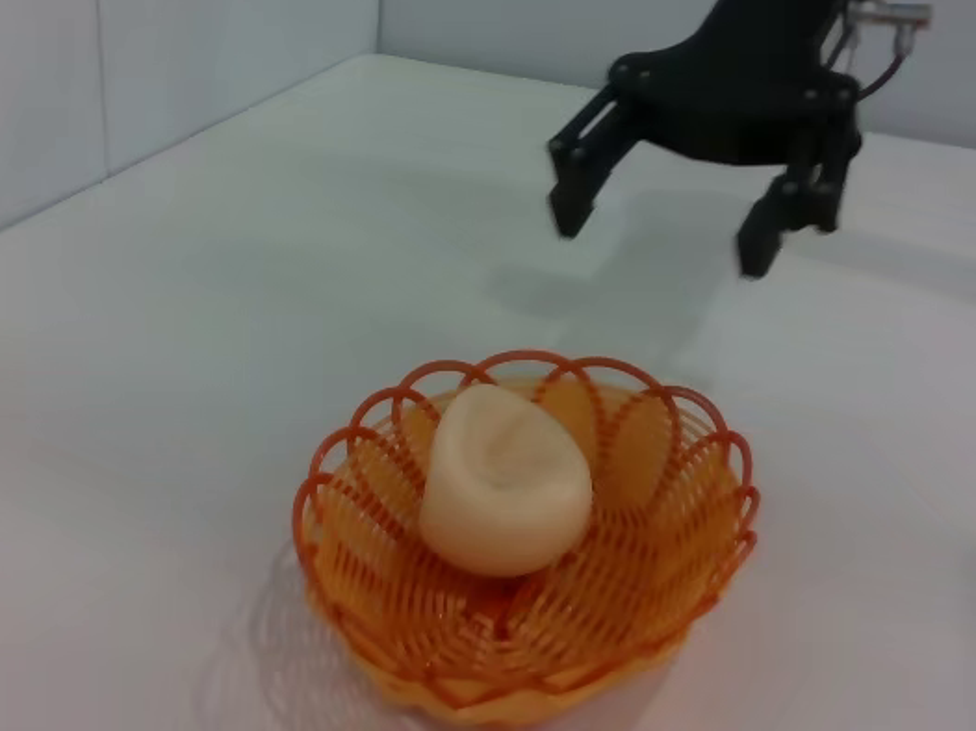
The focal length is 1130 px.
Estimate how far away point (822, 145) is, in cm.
41.1
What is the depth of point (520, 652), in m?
0.316
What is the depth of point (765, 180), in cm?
71.4
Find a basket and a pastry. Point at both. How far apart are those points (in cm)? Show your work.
Basket: at (680, 557), depth ≈ 34.6 cm
Pastry: at (505, 477), depth ≈ 34.6 cm
Gap in the image plane ≈ 5.8 cm
Depth gap = 34.6 - 34.6 = 0.0 cm
Total distance = √(gap in the image plane² + depth gap²) = √(5.8² + 0.0²) = 5.8 cm
